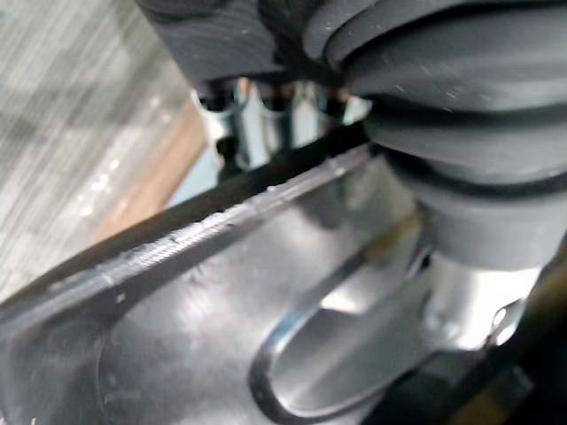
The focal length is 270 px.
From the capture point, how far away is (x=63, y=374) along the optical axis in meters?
0.070

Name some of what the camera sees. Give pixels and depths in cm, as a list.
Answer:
- housing (178, 328): 8.3 cm

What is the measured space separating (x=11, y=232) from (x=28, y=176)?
13.6cm

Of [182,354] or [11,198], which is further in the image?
[11,198]

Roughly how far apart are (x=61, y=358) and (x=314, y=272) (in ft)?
0.256

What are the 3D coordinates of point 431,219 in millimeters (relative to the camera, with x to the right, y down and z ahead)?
(34, 0, 65)

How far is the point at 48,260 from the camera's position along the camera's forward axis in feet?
2.050

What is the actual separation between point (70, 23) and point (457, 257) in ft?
2.175

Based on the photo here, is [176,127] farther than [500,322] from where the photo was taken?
Yes

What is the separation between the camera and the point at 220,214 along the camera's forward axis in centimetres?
6.4

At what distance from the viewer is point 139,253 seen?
60mm

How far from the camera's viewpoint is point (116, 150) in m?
0.586

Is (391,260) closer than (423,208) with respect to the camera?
No

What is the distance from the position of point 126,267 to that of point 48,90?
628 mm

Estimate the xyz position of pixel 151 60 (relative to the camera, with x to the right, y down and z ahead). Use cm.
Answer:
(-28.5, -32.4, 53.9)

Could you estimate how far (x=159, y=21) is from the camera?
0.066m

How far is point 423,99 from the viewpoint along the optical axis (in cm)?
4.7

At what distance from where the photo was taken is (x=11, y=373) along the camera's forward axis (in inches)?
2.39
